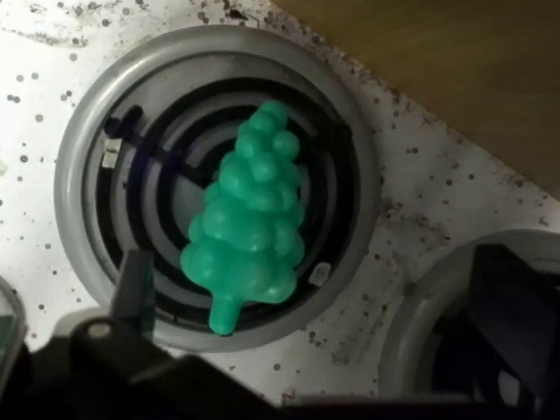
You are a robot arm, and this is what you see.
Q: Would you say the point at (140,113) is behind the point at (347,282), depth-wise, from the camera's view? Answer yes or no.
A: No
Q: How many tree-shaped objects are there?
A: There is one tree-shaped object.
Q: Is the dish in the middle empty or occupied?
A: It is occupied, with an object lying in it.
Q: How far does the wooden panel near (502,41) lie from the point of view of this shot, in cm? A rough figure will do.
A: 17 cm
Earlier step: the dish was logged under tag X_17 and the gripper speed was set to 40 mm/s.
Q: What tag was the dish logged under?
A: The dish was logged under tag X_17.
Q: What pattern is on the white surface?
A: Scattered dark speckles
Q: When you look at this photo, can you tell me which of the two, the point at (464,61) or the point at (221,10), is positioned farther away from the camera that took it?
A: The point at (221,10)
